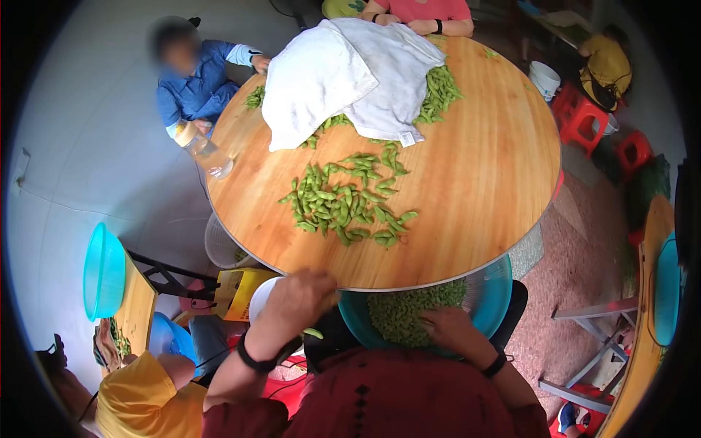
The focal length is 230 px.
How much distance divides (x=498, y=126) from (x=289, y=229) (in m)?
0.55

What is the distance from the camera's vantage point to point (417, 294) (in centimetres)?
55.8

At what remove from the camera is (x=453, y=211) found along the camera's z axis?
38.3 centimetres

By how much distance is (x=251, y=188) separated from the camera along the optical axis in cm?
50.4

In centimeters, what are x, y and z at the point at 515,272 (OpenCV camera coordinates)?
(88.3, 30.5, 93.0)

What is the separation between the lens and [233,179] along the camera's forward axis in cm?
53.1

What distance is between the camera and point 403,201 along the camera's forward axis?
41.0 cm

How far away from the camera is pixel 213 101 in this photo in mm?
812

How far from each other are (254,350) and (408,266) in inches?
10.74

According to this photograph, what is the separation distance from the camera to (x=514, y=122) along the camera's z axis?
43.0 centimetres

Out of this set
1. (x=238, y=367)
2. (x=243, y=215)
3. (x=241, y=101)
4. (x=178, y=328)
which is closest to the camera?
(x=238, y=367)

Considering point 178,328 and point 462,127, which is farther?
point 178,328

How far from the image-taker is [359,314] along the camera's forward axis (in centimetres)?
51.9

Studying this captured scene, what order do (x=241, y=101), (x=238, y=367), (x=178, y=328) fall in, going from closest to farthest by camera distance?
(x=238, y=367)
(x=178, y=328)
(x=241, y=101)

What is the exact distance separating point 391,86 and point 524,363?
4.527ft

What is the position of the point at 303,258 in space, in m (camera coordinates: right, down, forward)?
(-0.086, 0.081, 0.406)

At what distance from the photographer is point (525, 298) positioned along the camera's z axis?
463mm

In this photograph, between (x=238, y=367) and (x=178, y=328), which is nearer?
(x=238, y=367)

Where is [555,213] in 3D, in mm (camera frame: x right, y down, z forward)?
(1300, -13, 967)

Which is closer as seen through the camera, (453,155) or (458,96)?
(453,155)

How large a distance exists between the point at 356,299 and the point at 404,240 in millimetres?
262

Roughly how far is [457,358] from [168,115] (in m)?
1.28

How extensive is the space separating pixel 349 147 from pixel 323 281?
315mm
